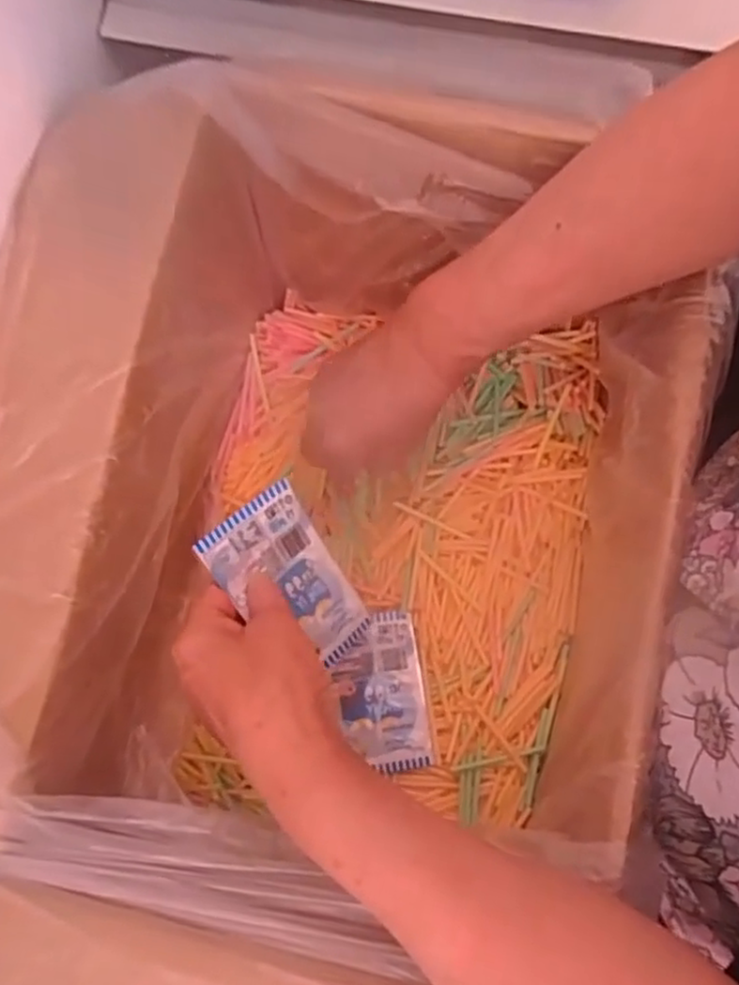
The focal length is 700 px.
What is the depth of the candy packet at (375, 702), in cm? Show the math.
Opposite edges: (371, 613), (402, 773)
Actual size ~ 10.7 cm
Size in the image = sqrt((402 - 371)**2 + (773 - 613)**2) = 163 px
Distance from the camera = focal length * actual size / size in the image = 700 * 10.7 / 163 = 46.0 cm
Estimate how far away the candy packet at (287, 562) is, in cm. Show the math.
Opposite edges: (237, 510), (338, 662)
Actual size ~ 10.2 cm
Size in the image = sqrt((338 - 237)**2 + (662 - 510)**2) = 182 px
Distance from the camera = focal length * actual size / size in the image = 700 * 10.2 / 182 = 39.2 cm
